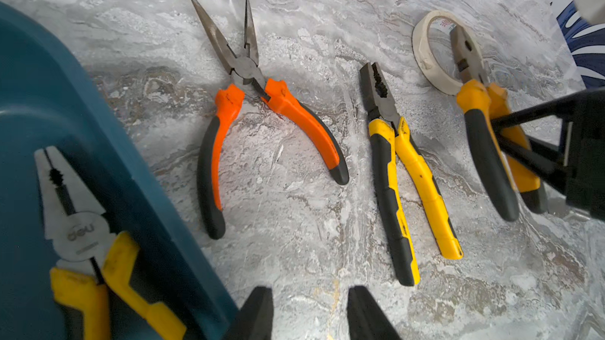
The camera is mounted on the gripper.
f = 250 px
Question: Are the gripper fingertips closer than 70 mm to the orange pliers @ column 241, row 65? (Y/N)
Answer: N

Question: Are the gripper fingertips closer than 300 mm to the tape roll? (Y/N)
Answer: Y

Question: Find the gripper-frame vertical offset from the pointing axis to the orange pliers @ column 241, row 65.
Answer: up by 64 mm

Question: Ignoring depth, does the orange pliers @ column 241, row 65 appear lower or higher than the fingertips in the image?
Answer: higher

